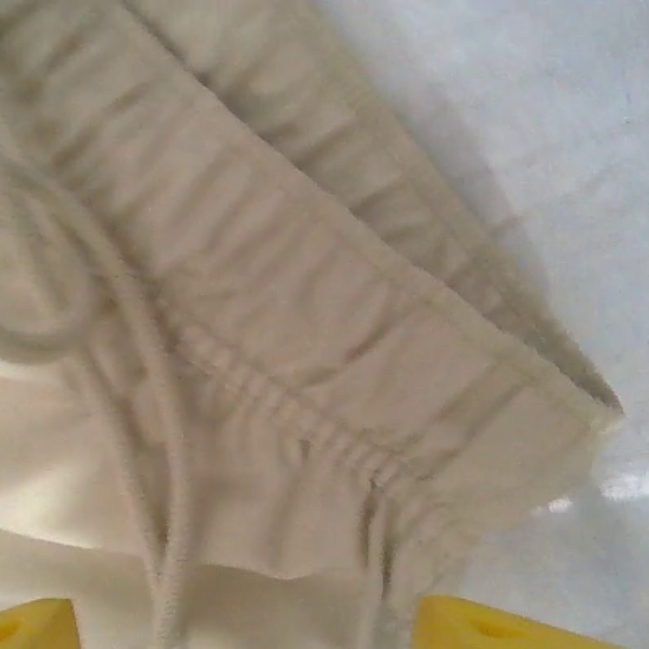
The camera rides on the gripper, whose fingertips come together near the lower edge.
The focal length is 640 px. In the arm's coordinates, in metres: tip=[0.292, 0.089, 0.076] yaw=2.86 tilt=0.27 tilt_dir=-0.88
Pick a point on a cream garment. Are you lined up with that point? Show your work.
Cream garment: at (369, 422)
Going straight down, the gripper lands at: (300, 466)
Offset right in the picture ≈ 0.015 m
Offset up in the picture ≈ 0.012 m
Picture right, in the arm's axes = (cos(yaw), sin(yaw)) = (cos(2.86), sin(2.86)) = (-0.961, 0.278)
Picture up, in the arm's axes = (-sin(yaw), cos(yaw)) = (-0.278, -0.961)
Move = offset right · picture right + offset up · picture up = 0.015 · (-0.961, 0.278) + 0.012 · (-0.278, -0.961) = (-0.018, -0.007) m
Target = tip + move = (0.292, 0.089) + (-0.018, -0.007) = (0.274, 0.082) m
Length of the move = √((-0.018)² + (-0.007)²) = 0.019 m
Lined up (within 0.02 m)? 0.019 < 0.02, so yes
